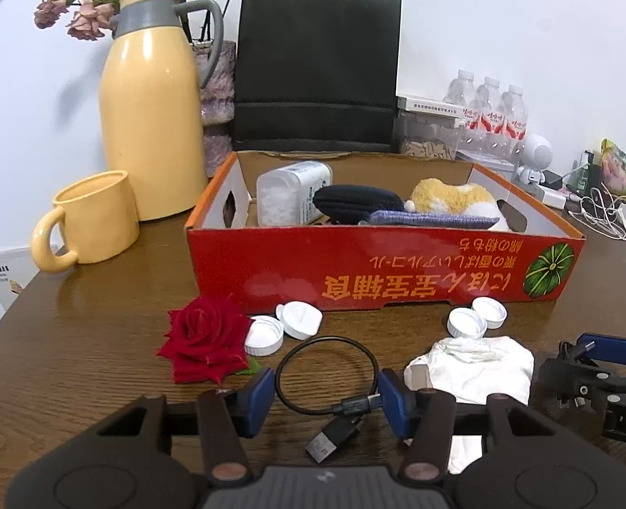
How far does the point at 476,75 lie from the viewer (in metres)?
0.55

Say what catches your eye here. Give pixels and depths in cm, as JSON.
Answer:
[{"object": "dark wood-grain table", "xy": [83, 354], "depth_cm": 19.1}, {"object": "velvety red fabric rose", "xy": [207, 337], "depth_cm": 17.3}, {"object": "green pumpkin", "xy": [549, 271], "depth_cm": 23.5}]

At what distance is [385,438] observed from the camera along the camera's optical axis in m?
0.15

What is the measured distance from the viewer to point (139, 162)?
1.138 ft

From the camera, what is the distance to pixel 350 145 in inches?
20.36

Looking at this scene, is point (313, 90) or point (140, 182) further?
point (313, 90)

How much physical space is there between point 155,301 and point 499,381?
25.9 cm

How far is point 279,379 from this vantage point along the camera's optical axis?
0.601 ft

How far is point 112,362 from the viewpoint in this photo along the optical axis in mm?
188

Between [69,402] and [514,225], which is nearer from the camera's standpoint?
[69,402]

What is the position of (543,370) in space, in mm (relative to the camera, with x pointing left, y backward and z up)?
(-145, -158, -68)

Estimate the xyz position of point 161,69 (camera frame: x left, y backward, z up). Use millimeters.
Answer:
(178, -314, 224)

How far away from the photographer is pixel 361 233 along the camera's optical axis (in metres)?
0.20

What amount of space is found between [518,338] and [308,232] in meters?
0.18

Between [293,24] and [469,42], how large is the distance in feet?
1.19

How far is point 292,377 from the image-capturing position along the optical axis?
0.607ft

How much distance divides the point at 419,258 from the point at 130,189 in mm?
312

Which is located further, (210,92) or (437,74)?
(437,74)
